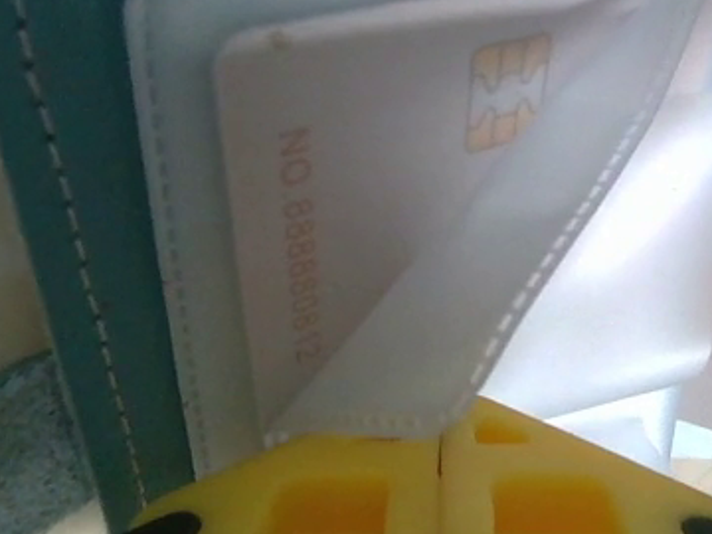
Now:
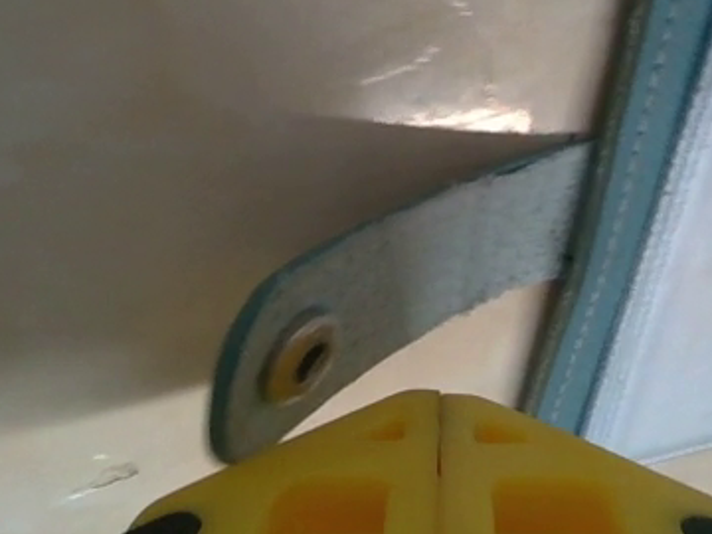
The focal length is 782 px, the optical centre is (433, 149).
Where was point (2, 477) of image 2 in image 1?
out of view
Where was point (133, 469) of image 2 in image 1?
out of view
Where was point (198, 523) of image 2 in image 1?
on the gripper
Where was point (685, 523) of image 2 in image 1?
on the gripper
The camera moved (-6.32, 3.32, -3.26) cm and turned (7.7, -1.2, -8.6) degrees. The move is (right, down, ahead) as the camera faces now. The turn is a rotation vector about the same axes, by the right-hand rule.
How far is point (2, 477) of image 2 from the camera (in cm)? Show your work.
In image 1: out of view, so can't triangulate
Estimated depth ≈ 9.1 cm
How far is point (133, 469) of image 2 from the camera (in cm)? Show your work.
In image 1: out of view, so can't triangulate
Estimated depth ≈ 9.9 cm
